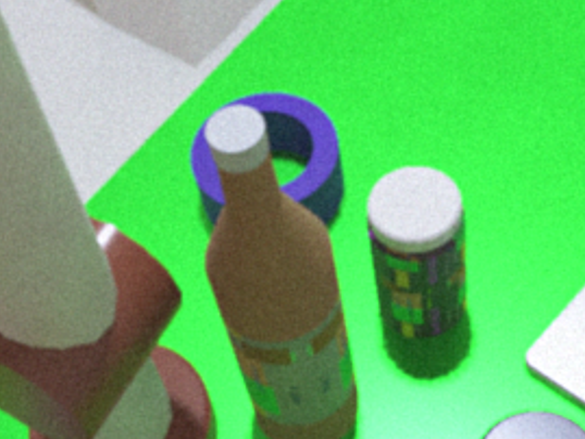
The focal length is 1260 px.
What's the spatial distance between the surface at (142, 185) and the surface at (516, 46)? 0.329 meters
Now determine: the surface at (138, 233) or the surface at (61, 74), which is farther from the camera? the surface at (61, 74)
What depth would a depth sensor at the camera report for the surface at (5, 129)? 0.577 meters
Is the surface at (479, 414) further back in the scene than the surface at (142, 185)? no
Check: the surface at (157, 240) nearer than 2 meters to camera? yes
How far off is the surface at (516, 46) from whoever took this picture? 1.057 meters
Not the pixel distance, the real one: how far is the surface at (157, 240) from the surface at (61, 74)? 1.177 meters
